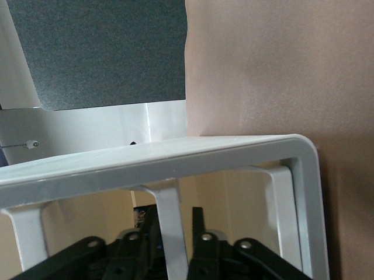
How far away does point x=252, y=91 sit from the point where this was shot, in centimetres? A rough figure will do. 21 centimetres.
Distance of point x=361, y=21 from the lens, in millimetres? 103 millimetres.
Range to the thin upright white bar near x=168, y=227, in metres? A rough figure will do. 0.12 metres.
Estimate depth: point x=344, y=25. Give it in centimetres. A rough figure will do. 11 centimetres.
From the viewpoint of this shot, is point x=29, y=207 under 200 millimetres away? Yes.
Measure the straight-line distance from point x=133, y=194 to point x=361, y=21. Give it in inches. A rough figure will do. 7 inches.
